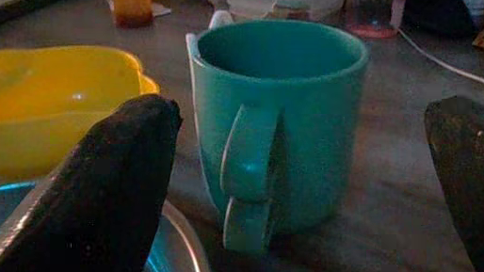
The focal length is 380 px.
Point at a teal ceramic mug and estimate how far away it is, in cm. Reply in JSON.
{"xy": [277, 84], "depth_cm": 13.5}
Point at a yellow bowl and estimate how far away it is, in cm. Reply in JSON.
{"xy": [49, 93], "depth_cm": 24.8}
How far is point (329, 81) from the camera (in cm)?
14.2
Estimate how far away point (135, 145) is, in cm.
7.2
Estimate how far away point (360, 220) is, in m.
0.19
